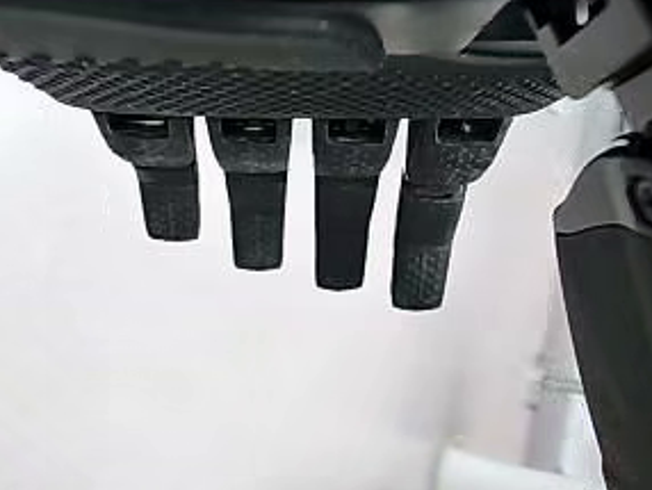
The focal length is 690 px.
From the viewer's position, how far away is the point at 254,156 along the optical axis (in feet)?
0.475

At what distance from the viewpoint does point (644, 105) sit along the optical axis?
0.236 ft

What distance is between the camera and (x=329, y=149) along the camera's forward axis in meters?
0.137

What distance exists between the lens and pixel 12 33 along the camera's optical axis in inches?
2.40

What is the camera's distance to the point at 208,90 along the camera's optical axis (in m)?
0.091

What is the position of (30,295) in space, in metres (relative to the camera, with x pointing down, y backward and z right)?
(0.050, -0.685, -0.300)

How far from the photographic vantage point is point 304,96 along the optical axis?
0.304 feet

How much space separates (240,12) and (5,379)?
698mm

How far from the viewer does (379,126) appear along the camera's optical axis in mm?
125

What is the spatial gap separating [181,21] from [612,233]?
50 mm

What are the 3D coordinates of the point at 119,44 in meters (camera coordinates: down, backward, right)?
(-0.018, -0.063, -0.018)

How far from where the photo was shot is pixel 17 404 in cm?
68.1

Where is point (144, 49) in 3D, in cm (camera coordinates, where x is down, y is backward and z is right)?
(-1.7, -6.3, -1.6)

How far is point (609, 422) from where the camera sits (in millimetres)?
92

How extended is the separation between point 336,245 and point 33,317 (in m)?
0.603
